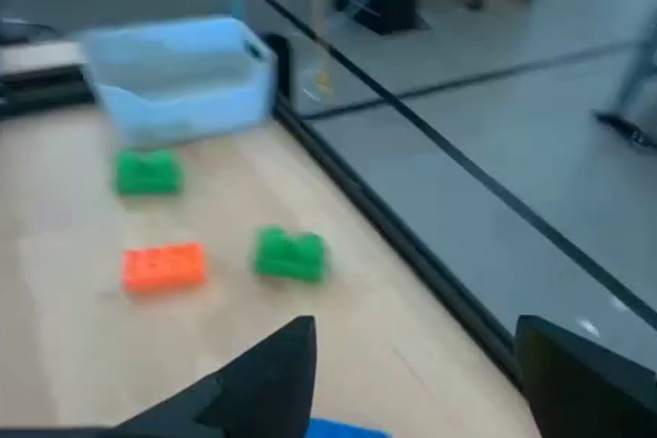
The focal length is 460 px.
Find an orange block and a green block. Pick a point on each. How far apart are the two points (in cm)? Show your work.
Orange block: pixel (166, 266), depth ~ 38.6 cm
Green block: pixel (291, 254), depth ~ 40.5 cm
Gap across the image ~ 10.2 cm
Depth gap = 40.5 - 38.6 = 1.9 cm
Straight-line distance = sqrt(gap across the image**2 + depth gap**2) = sqrt(10.2**2 + 1.9**2) = 10.4 cm
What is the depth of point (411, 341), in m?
0.384
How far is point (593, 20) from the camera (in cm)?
337.9
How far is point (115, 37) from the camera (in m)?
0.534
